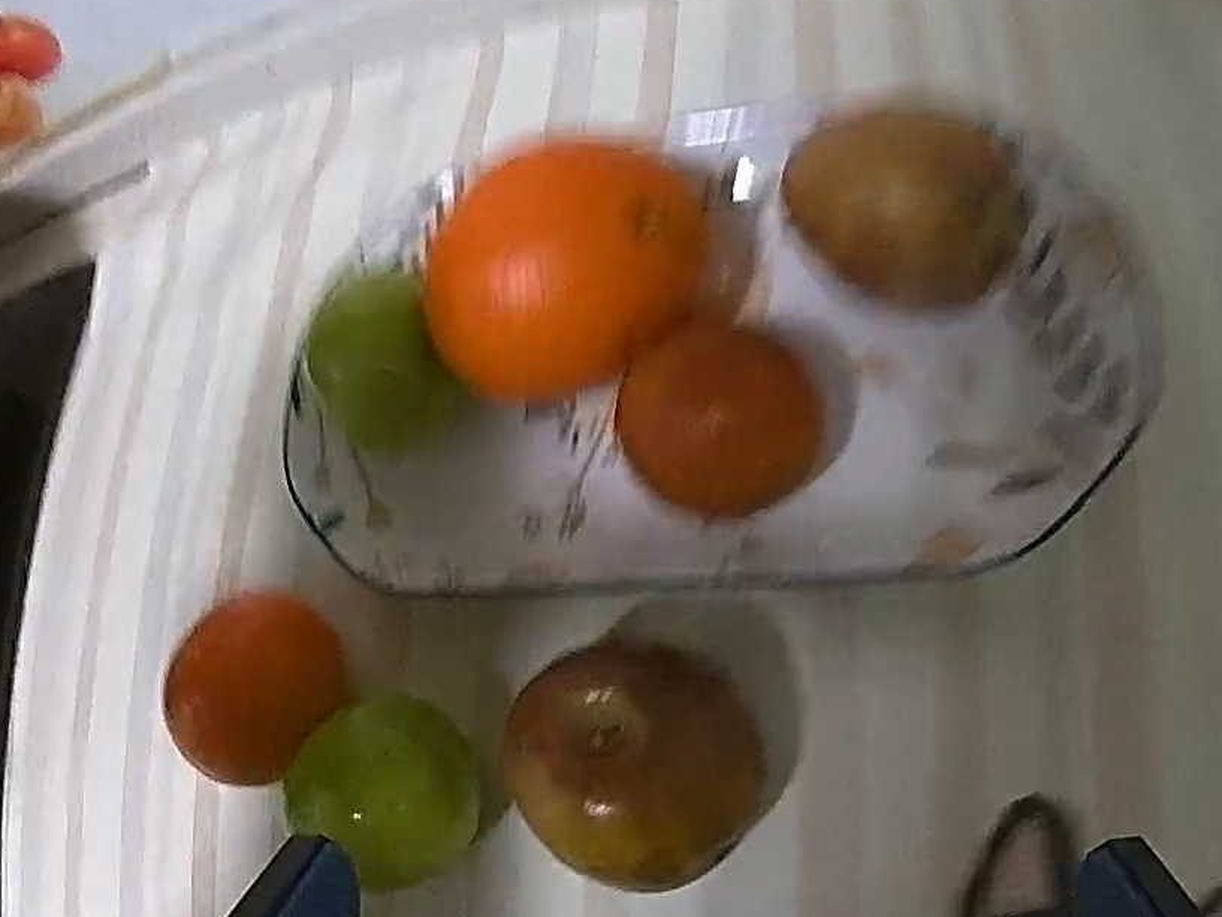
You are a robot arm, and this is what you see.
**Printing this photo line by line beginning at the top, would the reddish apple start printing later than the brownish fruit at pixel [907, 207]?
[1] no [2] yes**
[2] yes

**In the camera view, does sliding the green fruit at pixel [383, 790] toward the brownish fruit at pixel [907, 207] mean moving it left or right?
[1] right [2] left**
[1] right

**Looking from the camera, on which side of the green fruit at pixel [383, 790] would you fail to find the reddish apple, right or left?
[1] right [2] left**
[2] left

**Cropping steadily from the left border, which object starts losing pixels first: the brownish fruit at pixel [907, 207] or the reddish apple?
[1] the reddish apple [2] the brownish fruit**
[1] the reddish apple

